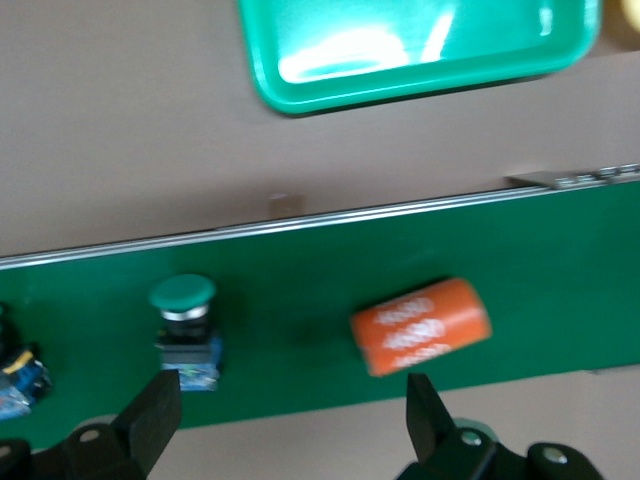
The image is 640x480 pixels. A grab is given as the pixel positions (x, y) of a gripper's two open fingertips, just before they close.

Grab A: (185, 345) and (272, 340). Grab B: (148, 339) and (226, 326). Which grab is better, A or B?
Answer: B

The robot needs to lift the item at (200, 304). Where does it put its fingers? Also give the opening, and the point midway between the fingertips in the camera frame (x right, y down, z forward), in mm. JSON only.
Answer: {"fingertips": [[144, 337], [232, 330]], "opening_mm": 62, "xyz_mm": [-95, 65, 272]}

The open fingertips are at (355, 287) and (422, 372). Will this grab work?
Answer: Yes

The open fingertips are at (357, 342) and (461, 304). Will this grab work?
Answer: No

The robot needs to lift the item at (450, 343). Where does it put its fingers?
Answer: [[396, 274], [420, 368]]

